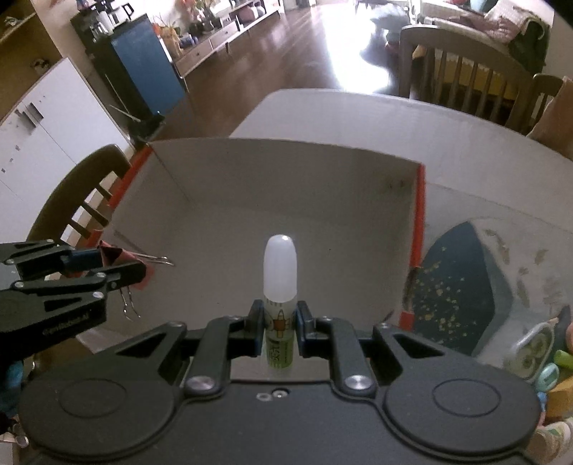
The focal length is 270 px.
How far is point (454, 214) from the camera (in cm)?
27.0
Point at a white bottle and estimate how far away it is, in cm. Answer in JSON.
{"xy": [279, 265], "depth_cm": 11.3}
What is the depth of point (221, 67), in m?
2.20
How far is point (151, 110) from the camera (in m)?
1.74
